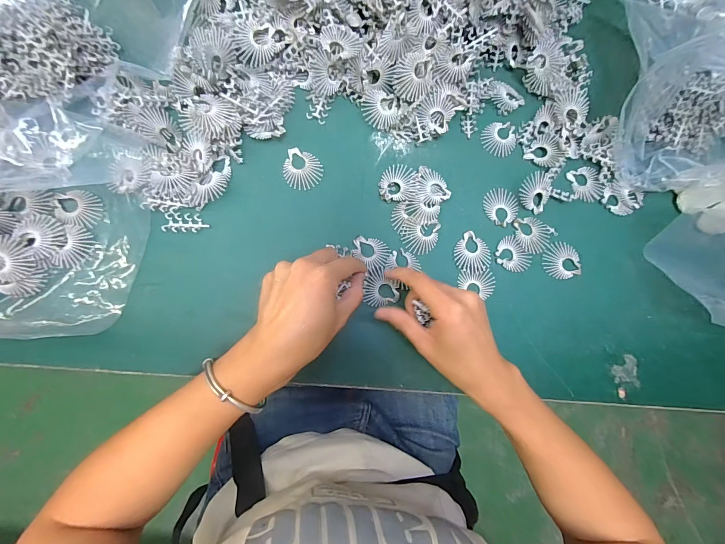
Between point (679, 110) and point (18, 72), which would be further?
point (679, 110)

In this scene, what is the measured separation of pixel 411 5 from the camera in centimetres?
34.5

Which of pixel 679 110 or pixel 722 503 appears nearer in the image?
pixel 679 110

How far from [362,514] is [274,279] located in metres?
0.19

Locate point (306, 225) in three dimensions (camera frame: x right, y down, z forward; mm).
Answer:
(-60, -49, 359)

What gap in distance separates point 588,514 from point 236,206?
0.43 metres

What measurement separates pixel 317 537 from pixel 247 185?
0.30 meters

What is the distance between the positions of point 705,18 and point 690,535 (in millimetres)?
1532

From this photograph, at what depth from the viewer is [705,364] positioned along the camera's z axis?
1.249 ft

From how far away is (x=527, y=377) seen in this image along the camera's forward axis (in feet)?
1.16

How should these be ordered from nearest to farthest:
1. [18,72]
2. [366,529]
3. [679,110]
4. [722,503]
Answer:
[366,529]
[18,72]
[679,110]
[722,503]

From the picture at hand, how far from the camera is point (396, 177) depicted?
360mm

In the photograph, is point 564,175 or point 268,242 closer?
point 268,242

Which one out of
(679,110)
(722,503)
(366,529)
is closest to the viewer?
(366,529)

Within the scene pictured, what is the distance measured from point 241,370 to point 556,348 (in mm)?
318

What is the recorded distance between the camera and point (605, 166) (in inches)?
15.28

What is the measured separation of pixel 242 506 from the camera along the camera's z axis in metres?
0.33

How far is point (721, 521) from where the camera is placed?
1.16m

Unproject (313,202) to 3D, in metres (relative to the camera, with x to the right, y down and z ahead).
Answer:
(-0.052, -0.074, 0.358)

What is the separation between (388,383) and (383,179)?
21.3 centimetres

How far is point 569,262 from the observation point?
37.3 cm

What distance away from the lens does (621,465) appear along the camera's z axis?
43.39 inches

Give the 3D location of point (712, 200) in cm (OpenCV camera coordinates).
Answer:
(40.6, -8.3, 39.1)
